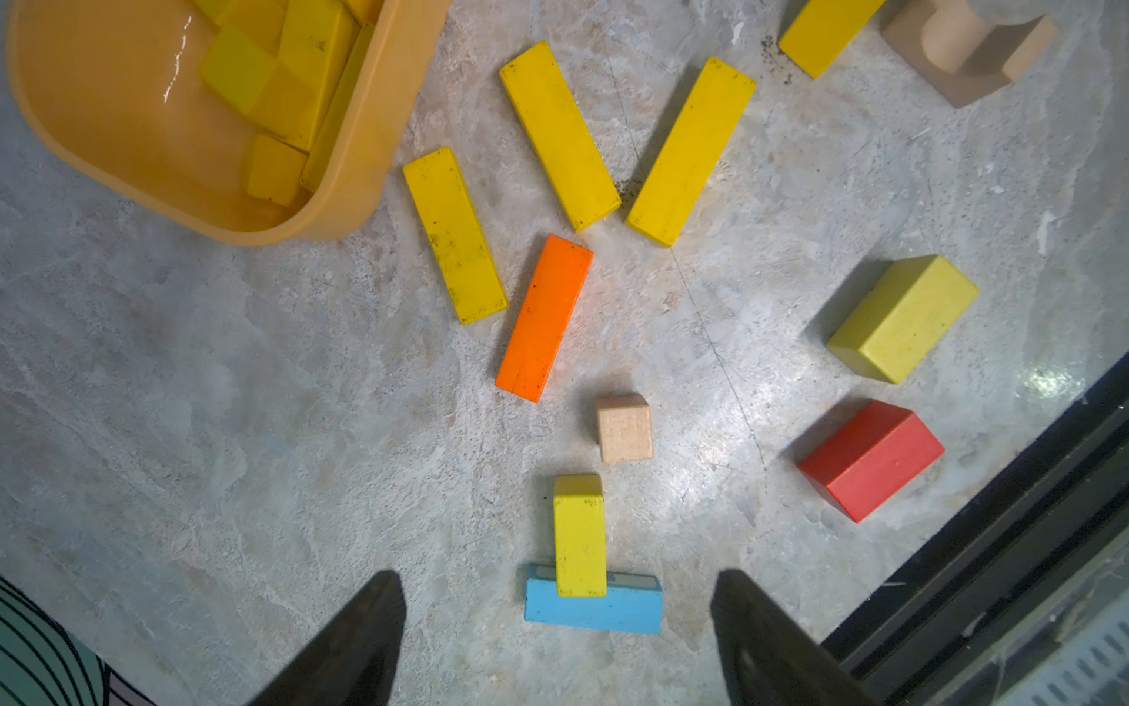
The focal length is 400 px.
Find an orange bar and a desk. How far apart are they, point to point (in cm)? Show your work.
Orange bar: at (544, 317), depth ≈ 22.9 cm
Desk: at (182, 429), depth ≈ 26.2 cm
Gap across the image ≈ 24.9 cm
Depth gap = 26.2 - 22.9 = 3.3 cm
Straight-line distance = √(gap across the image² + depth gap²) = √(24.9² + 3.3²) = 25.1 cm
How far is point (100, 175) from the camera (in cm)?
17.9
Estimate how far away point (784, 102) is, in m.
0.223
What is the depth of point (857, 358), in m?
0.217
